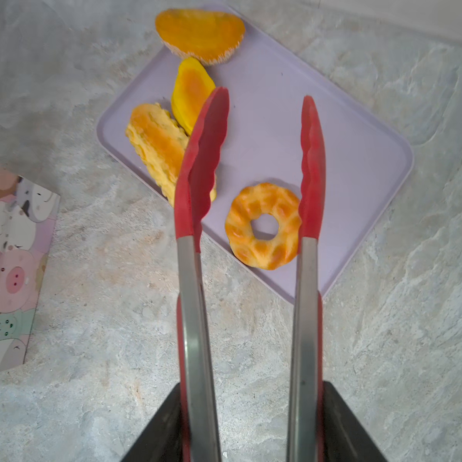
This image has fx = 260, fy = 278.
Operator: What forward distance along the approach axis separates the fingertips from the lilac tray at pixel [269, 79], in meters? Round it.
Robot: About 0.38 meters.
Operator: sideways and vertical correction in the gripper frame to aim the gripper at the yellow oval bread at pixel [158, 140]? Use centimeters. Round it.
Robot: Go 11 centimeters to the left and 6 centimeters up.
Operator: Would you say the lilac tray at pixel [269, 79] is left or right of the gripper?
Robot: Easy: right.
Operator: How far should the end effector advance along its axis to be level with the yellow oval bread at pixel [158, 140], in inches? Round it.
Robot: 11 inches ahead.
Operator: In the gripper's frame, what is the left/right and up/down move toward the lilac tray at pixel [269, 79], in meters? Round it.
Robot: In gripper coordinates, pointing the fingers straight at the lilac tray at pixel [269, 79] calls for a shift of 0.03 meters to the right and 0.12 meters up.
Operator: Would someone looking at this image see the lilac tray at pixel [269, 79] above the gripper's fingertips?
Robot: Yes.
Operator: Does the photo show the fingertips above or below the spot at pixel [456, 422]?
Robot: The fingertips appear above the spot at pixel [456, 422] in the photo.
